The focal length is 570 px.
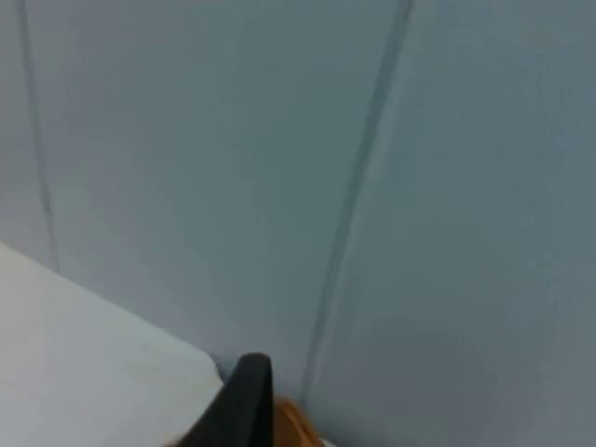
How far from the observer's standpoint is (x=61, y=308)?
29.71 inches

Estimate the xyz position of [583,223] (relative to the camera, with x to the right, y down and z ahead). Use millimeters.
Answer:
(205, -12, 411)

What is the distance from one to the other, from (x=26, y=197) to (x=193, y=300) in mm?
250

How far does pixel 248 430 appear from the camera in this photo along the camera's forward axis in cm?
8.3

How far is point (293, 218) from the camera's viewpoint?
1.749 feet

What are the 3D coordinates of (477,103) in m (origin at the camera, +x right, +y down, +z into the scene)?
(0.127, -0.096, 0.402)

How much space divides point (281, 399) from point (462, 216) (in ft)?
0.94

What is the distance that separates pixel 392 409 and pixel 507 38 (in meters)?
0.40

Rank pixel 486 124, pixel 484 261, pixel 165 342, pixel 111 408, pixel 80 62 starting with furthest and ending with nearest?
pixel 165 342 > pixel 111 408 > pixel 80 62 > pixel 484 261 > pixel 486 124

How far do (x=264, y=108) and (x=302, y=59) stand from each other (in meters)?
0.06

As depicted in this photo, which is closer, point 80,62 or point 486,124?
point 486,124

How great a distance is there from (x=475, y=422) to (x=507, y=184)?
264 millimetres

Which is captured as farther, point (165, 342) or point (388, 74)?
point (165, 342)

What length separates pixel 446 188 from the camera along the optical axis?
44.6 centimetres

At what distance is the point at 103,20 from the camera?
50.4cm

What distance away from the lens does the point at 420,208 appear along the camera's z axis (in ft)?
1.53

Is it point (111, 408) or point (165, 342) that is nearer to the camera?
point (111, 408)

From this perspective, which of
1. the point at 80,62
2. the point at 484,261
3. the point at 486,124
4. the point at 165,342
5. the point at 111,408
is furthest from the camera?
the point at 165,342

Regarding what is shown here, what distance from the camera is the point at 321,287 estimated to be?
0.57 meters

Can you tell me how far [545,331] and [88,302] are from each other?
570 millimetres

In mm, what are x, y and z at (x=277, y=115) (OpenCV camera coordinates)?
(-16, -105, 475)

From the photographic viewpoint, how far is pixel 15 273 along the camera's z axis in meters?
0.80

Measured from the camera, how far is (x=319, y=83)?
0.45 meters
